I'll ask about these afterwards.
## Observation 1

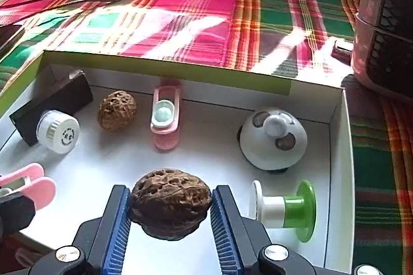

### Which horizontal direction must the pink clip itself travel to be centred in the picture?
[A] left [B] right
B

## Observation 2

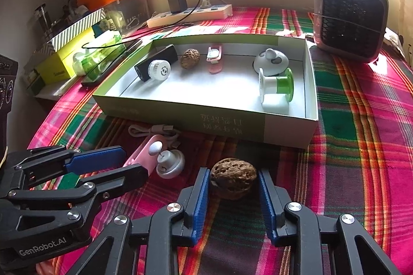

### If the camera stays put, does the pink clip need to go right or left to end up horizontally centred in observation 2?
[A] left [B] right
B

